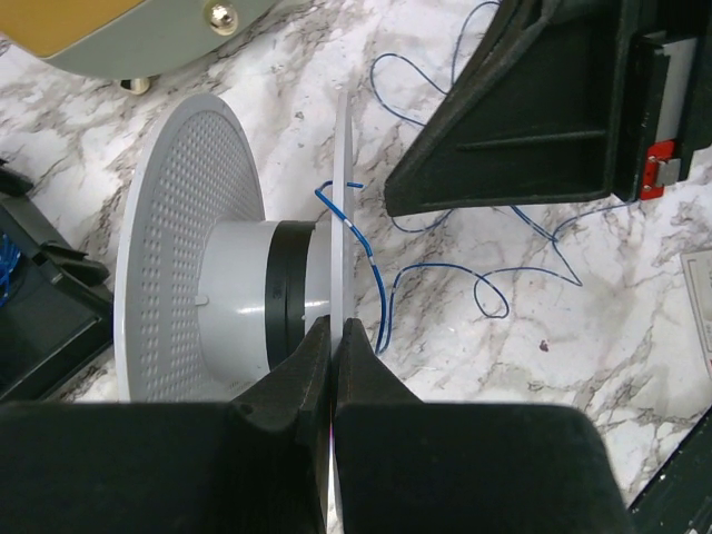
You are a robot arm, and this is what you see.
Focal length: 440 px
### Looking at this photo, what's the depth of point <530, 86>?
~14.6 centimeters.

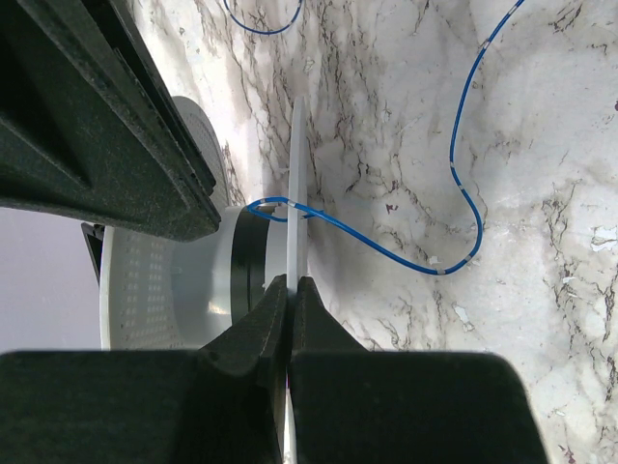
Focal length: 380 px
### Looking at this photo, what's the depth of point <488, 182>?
~21.9 centimeters.

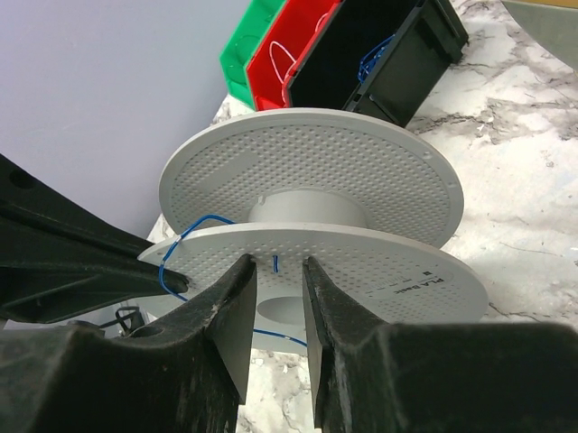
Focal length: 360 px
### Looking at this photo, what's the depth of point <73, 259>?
~14.4 centimeters.

